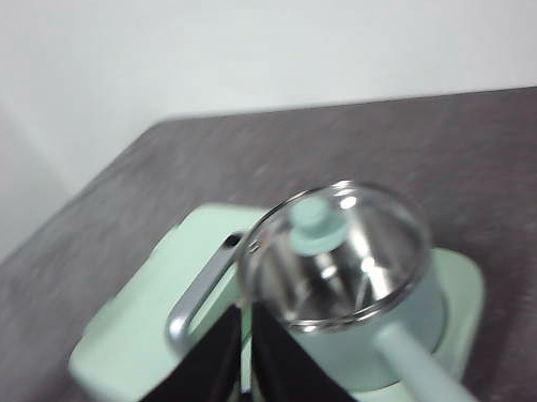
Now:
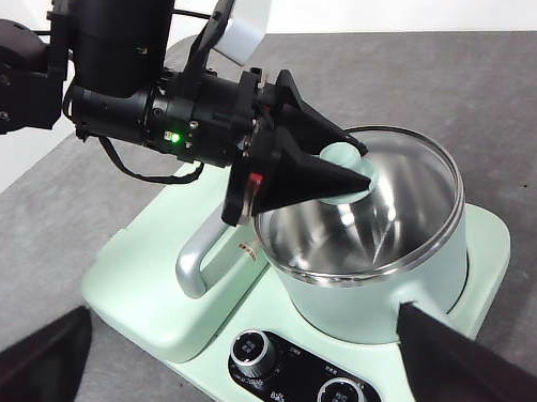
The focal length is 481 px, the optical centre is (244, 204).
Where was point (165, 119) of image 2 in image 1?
moved
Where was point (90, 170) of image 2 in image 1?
[73, 249]
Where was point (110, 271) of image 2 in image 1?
[100, 345]
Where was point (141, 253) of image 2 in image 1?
[130, 324]
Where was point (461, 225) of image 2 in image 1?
[433, 267]
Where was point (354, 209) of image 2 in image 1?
[331, 261]
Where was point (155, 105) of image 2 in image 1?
moved
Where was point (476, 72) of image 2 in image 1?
[430, 131]
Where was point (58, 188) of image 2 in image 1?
[40, 271]
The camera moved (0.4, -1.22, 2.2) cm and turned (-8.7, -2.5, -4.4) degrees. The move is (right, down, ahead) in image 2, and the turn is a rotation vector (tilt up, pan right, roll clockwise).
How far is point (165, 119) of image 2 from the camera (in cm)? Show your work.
Match in image 1: it moved, so can't triangulate
Depth by eye ≈ 29.1 cm
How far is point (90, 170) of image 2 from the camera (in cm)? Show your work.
Match in image 1: (73, 249)
Lens distortion: small
Corrected for the turn = (73, 249) rotated by (8.7, 2.5, 4.4) degrees = (96, 163)
Parallax in y = 163 − 170 = -7 px, too small to triangulate
Depth by eye ≈ 83.1 cm
